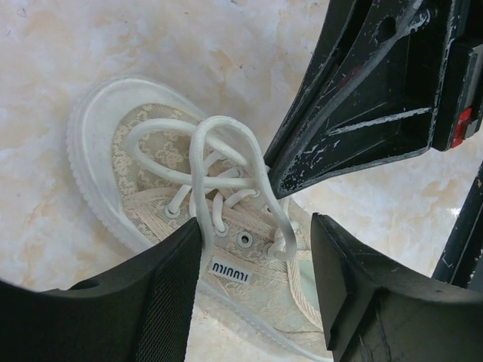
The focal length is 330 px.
Is the sneaker right of the gripper or left of it? Left.
Quick one: depth of the sneaker? (Unit: cm) Around 19.2 cm.
